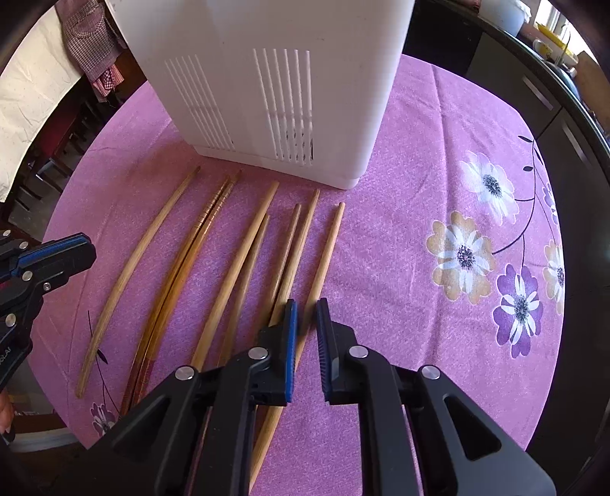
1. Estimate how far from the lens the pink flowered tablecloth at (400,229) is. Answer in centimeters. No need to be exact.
14
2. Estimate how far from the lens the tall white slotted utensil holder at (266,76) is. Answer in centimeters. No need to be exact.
8
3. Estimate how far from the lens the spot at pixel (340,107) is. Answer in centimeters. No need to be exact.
8
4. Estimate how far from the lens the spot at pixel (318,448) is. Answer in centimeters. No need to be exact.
10
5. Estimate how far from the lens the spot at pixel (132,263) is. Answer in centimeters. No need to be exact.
14
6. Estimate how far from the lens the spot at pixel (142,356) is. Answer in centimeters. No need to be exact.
12
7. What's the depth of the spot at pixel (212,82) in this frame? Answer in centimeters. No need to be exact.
9
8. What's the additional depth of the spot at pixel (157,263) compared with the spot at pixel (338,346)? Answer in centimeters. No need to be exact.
6
